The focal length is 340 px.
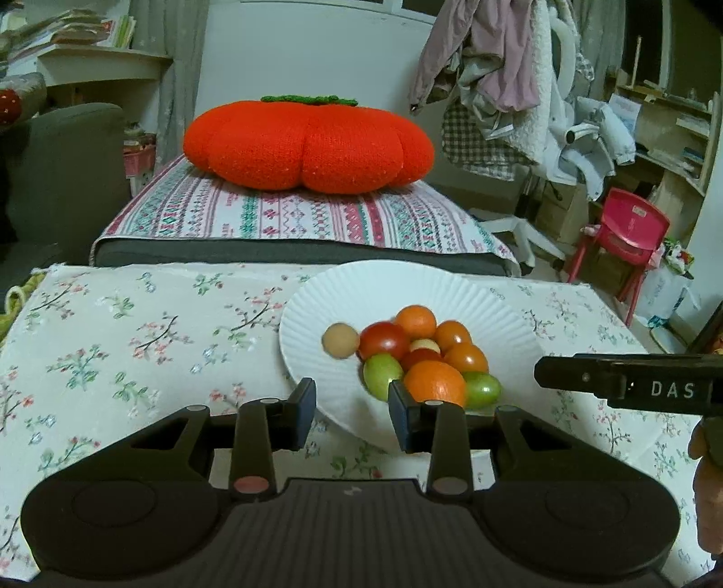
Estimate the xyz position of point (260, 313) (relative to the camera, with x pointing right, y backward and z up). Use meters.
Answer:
(-0.082, -0.298, -0.003)

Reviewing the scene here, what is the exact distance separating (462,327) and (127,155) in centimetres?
161.9

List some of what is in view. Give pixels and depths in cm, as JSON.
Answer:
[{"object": "striped mattress", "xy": [293, 217], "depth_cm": 37.5}, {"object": "green oval fruit", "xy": [481, 389], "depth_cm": 21.0}, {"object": "white paper plate", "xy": [388, 285], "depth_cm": 32.2}, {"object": "floral tablecloth", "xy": [135, 334], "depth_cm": 24.4}, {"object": "big orange pumpkin cushion", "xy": [307, 144], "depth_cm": 34.3}, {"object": "tan round fruit", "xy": [340, 340], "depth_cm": 24.2}]

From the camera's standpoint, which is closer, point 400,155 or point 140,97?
point 400,155

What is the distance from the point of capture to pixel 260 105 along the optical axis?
0.375m

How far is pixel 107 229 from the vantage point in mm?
302

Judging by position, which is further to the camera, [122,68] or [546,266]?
[546,266]

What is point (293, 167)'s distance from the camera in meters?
0.355

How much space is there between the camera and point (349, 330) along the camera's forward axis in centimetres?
24.5

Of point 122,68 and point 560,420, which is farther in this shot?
point 122,68

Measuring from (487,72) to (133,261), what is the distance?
1.062 m

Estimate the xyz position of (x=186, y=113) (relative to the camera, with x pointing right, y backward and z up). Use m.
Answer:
(-0.839, -1.347, 0.998)

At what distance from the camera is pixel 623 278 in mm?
1225

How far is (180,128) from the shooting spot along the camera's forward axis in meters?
1.357

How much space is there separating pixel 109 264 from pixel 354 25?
5.740ft

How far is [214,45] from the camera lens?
4.092ft

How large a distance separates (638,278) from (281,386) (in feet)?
4.915

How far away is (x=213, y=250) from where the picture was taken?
34.0 centimetres
